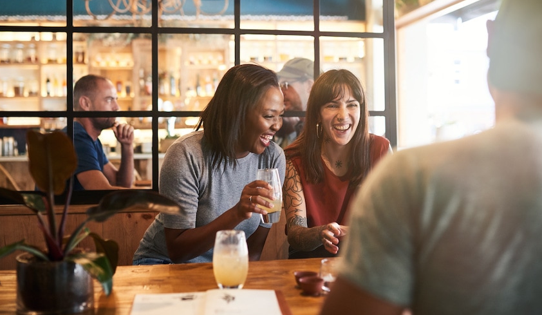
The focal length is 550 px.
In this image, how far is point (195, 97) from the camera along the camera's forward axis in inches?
138

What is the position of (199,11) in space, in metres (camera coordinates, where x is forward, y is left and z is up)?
(3.34, 0.44, 0.89)

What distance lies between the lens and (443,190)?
68 centimetres

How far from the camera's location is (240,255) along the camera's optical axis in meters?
1.42

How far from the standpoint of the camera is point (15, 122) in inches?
117

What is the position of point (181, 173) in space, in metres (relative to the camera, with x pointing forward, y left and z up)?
(1.99, 0.32, -0.06)

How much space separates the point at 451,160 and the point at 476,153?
3 cm

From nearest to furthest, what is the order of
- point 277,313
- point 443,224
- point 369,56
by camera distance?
point 443,224 < point 277,313 < point 369,56

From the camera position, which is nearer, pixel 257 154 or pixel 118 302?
pixel 118 302

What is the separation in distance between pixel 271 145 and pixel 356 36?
49.4 inches

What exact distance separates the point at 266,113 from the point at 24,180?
5.41ft

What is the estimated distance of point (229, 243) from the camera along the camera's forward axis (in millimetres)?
1447

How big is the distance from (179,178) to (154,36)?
138 cm

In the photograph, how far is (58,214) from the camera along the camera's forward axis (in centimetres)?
279

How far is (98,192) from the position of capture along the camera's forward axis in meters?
2.98

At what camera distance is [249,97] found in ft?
6.86

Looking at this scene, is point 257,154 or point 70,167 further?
point 257,154

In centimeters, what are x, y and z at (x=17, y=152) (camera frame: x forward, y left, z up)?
(298, 139, 2)

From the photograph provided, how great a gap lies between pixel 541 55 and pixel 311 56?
2.58 m

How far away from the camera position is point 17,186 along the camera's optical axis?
3.01 meters

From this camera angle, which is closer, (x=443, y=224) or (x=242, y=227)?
(x=443, y=224)

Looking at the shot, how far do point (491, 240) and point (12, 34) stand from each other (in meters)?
3.01

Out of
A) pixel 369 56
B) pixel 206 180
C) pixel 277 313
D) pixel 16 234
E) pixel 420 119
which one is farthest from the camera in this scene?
pixel 420 119
